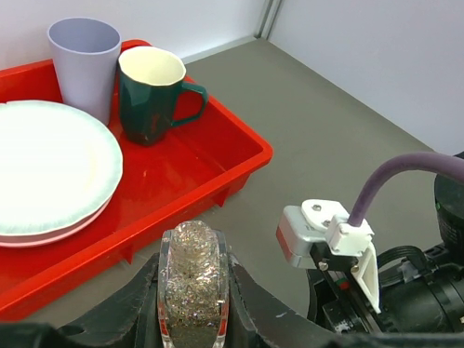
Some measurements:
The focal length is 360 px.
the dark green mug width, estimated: 95 millimetres
